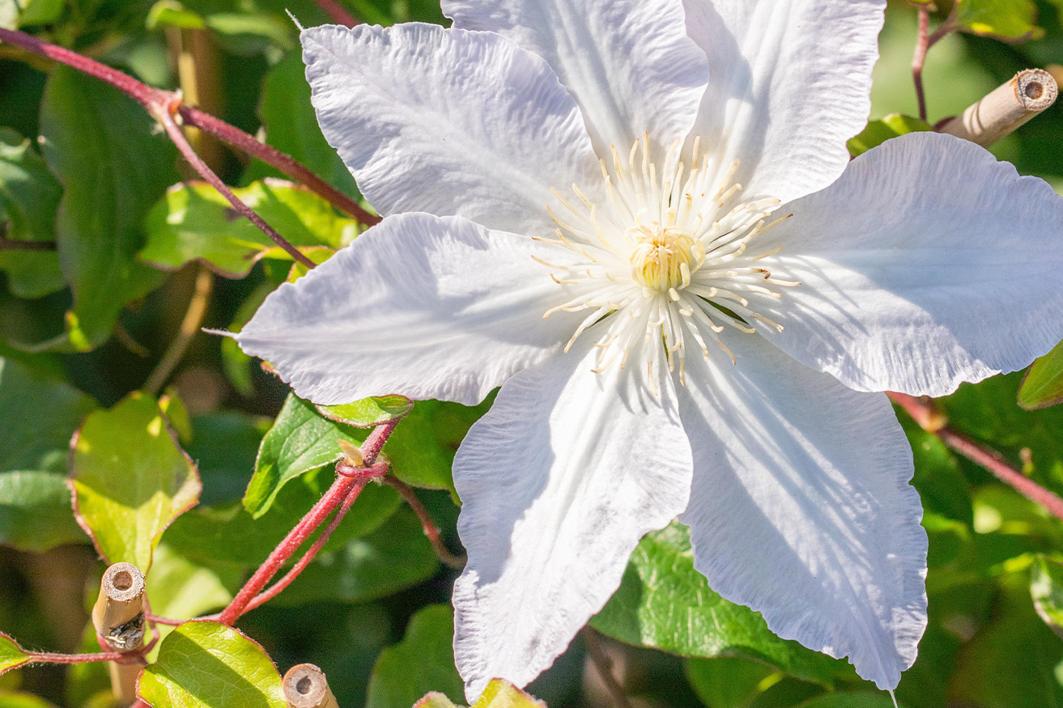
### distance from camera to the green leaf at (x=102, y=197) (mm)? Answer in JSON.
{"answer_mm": 334}

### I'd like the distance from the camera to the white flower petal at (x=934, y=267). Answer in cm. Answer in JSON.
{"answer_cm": 26.4}

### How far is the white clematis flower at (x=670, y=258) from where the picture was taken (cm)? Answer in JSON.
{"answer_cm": 28.2}

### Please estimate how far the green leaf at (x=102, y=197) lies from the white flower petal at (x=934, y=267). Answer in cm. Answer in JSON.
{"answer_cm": 16.2}

